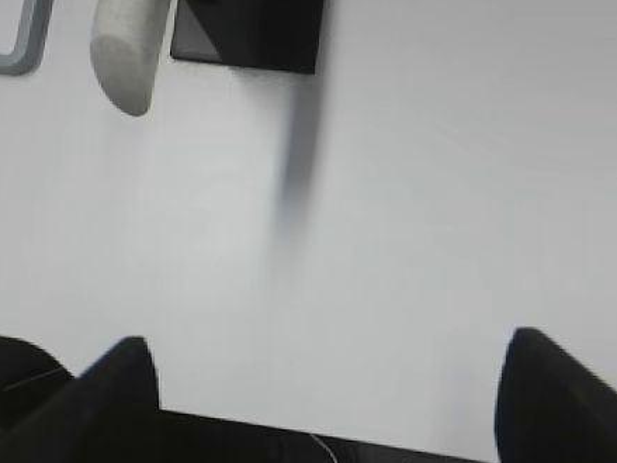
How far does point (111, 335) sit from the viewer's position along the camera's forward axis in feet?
1.21

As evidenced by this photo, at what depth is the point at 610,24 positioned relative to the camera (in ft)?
1.19

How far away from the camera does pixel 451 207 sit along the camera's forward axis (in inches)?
14.16

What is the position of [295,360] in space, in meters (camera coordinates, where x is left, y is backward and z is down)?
(0.007, -0.359, 0.067)

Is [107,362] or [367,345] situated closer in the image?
[107,362]

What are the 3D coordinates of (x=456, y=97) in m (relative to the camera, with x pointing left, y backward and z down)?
(-0.079, -0.366, -0.071)

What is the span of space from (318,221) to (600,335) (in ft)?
0.51

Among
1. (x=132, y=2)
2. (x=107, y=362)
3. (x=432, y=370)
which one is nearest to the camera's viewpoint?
(x=107, y=362)

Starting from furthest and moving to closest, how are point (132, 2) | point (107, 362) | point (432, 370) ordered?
point (432, 370)
point (132, 2)
point (107, 362)

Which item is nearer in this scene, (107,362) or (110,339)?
(107,362)

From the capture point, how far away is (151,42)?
0.23 m

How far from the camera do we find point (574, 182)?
1.165 ft

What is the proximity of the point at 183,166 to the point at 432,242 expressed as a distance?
140 millimetres

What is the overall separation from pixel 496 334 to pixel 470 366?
22mm

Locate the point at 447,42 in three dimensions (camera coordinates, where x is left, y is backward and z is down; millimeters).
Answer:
(-75, -371, -101)

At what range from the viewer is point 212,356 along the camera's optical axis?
363mm

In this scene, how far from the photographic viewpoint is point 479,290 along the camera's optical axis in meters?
0.35

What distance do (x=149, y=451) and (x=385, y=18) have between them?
1.016 feet

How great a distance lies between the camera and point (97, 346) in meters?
0.37

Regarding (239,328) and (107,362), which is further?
(239,328)

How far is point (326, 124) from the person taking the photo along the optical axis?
372mm

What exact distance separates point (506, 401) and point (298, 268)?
253 millimetres
